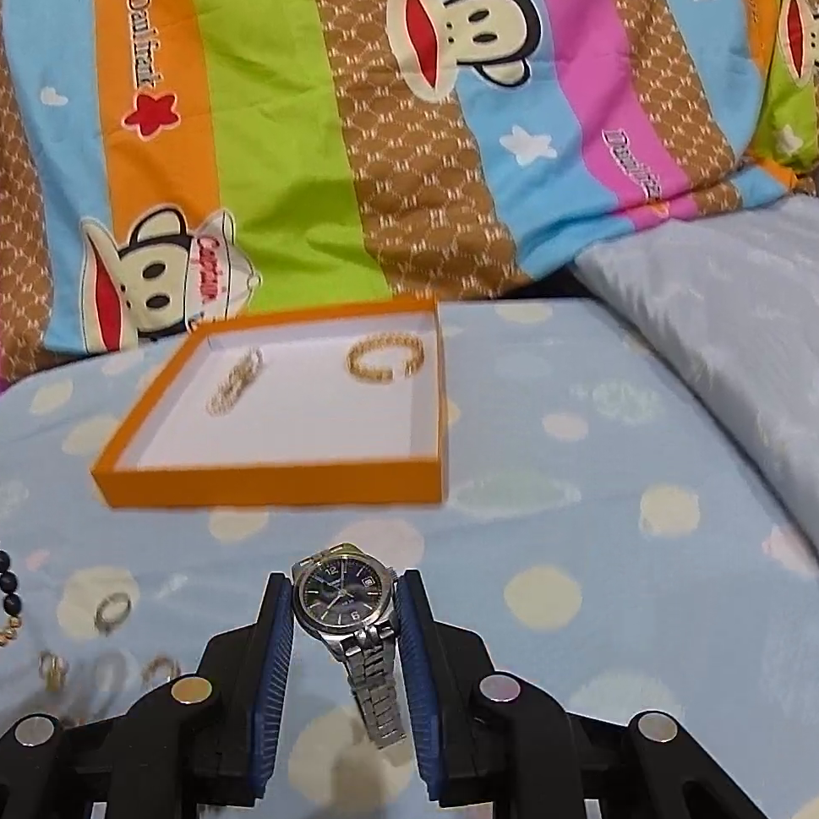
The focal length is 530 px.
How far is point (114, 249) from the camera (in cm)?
51.0
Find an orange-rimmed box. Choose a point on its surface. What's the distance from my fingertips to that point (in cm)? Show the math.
Where the fingertips would meet: at (349, 607), depth ≈ 12.9 cm
Orange-rimmed box: at (311, 433), depth ≈ 34.4 cm
Forward = object depth - fingertip depth = 34.4 - 12.9 = 21.5 cm
Right of the fingertips ≈ -2.3 cm
Down from the fingertips ≈ -5.6 cm
Total distance = sqrt(forward^2 + right^2 + down^2) = sqrt(21.5^2 + (-2.3)^2 + (-5.6)^2) = 22.3 cm
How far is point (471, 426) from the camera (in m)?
0.32
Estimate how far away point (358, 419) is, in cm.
34.6
